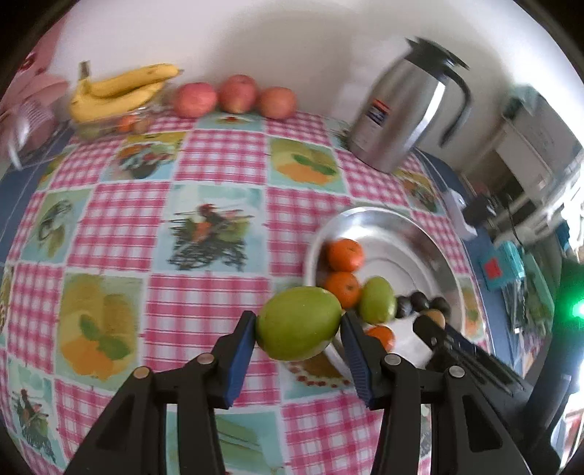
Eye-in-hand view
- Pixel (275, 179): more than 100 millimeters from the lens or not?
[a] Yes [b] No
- [a] Yes
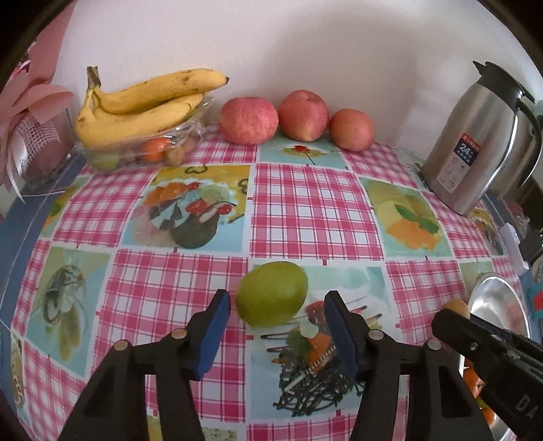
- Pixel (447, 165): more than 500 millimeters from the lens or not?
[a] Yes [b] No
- [b] No
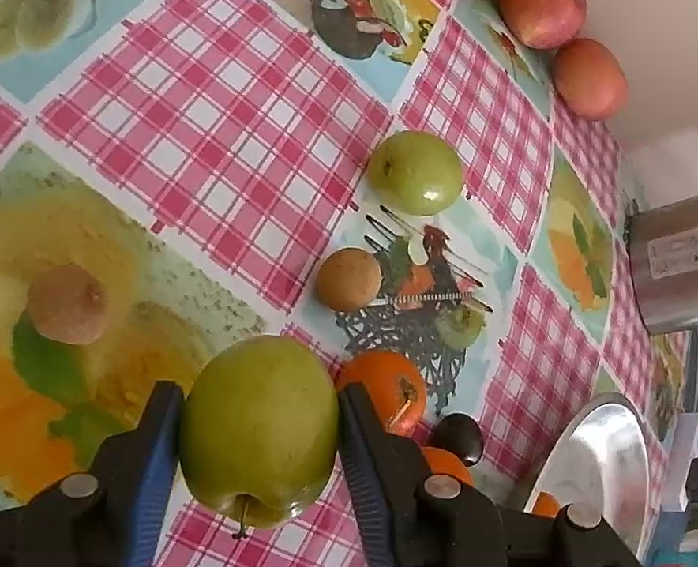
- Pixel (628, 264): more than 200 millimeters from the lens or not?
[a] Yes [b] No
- [a] Yes
